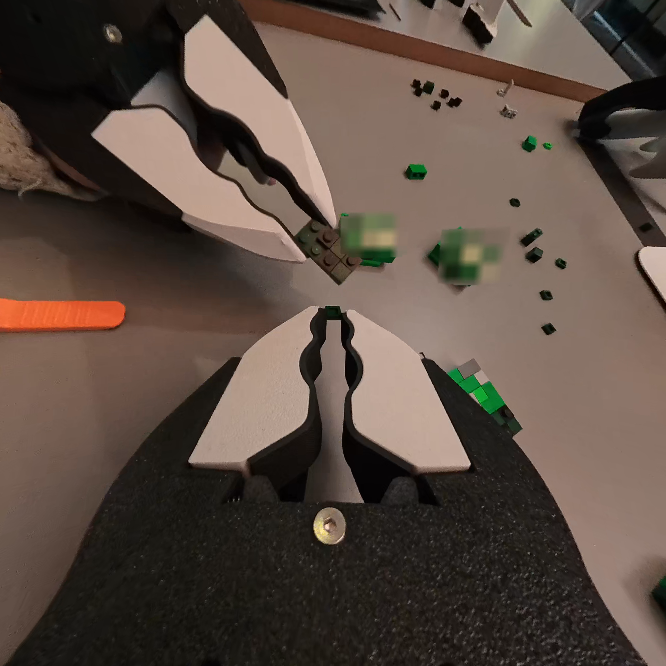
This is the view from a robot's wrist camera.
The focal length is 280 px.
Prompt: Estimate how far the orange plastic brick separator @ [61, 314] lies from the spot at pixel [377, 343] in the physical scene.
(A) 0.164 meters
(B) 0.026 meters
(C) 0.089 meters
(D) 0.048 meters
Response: (A)

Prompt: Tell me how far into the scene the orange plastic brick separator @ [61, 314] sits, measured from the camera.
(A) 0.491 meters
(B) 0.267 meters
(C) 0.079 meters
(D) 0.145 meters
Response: (D)

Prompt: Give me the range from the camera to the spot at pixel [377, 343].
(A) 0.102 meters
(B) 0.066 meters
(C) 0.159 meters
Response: (A)

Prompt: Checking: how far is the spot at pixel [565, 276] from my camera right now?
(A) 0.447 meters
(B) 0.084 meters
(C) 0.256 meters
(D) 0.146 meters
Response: (C)

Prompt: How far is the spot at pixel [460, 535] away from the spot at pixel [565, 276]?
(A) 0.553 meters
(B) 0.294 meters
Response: (B)

